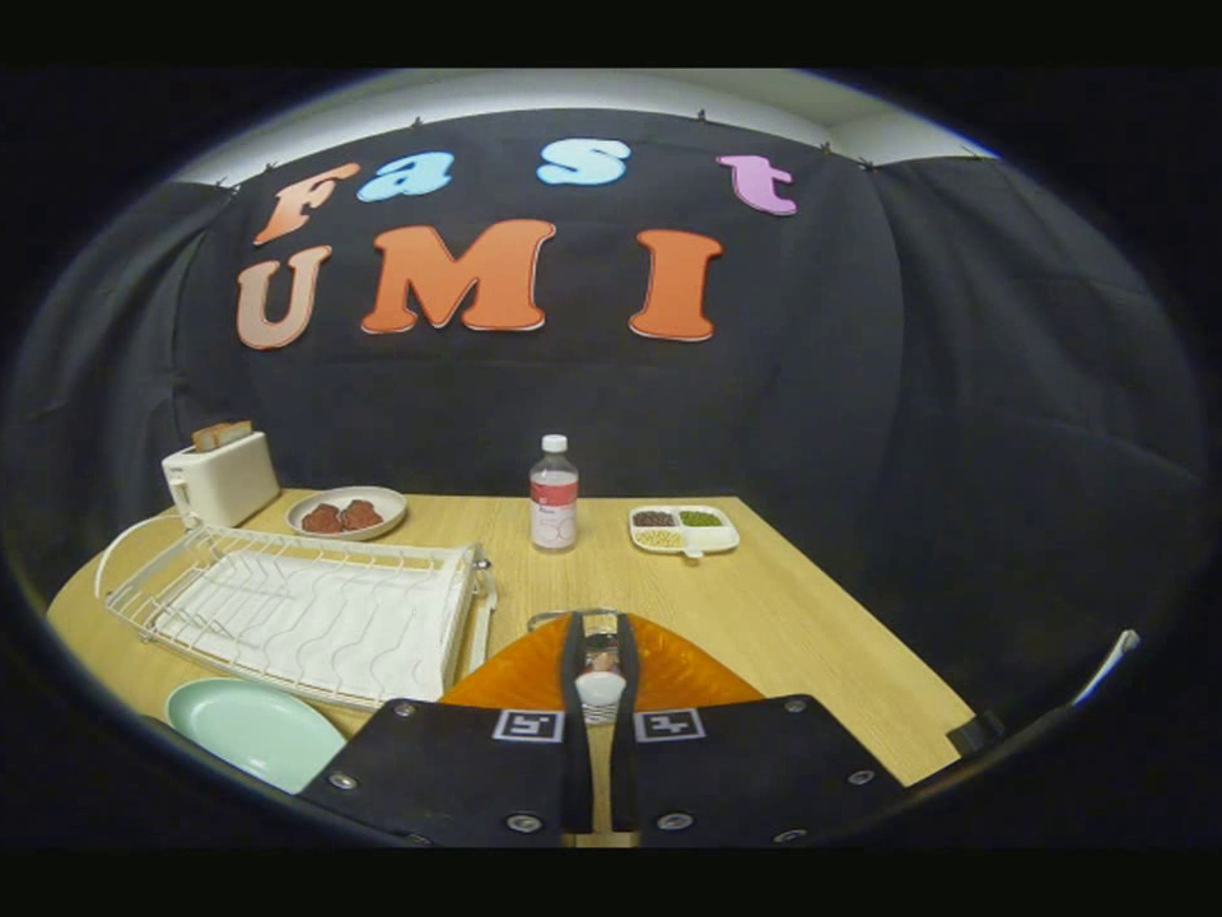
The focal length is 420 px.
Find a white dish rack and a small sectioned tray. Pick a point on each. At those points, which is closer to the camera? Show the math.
White dish rack: at (318, 615), depth: about 34.0 cm
Small sectioned tray: at (686, 530), depth: about 57.3 cm
Depths: 34.0 < 57.3
Closer: white dish rack
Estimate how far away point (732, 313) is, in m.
0.669
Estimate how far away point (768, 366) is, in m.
0.699
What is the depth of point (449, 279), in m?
0.632
